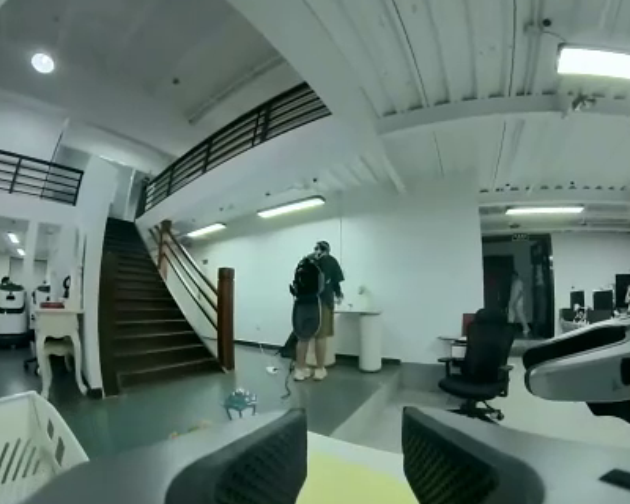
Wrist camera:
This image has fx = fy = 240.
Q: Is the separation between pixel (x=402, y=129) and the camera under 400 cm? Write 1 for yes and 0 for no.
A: 1
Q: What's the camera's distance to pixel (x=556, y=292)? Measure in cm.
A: 340
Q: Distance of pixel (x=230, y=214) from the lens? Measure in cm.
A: 464
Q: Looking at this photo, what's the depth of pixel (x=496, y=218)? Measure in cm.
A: 351
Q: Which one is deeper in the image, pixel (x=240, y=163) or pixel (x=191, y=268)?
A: pixel (x=191, y=268)
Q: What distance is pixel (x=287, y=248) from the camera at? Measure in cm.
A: 408
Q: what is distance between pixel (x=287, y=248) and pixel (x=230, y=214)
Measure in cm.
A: 146
